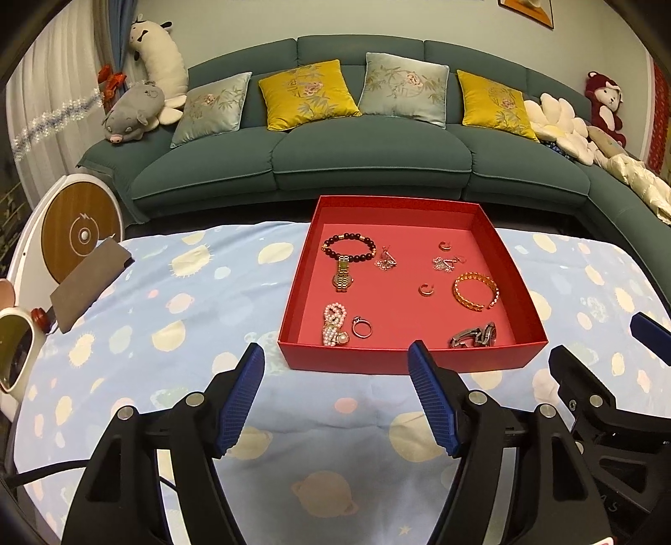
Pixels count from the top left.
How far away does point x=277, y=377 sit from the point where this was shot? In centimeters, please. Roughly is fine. 23 centimetres.
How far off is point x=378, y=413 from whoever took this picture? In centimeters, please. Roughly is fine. 20 centimetres.
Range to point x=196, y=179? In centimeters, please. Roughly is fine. 82 centimetres.
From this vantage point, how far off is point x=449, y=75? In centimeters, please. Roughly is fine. 95 centimetres.
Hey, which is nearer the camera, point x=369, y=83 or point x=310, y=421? Point x=310, y=421.
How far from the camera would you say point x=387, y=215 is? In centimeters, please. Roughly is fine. 37 centimetres.
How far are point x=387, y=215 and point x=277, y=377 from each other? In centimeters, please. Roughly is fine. 27 centimetres.
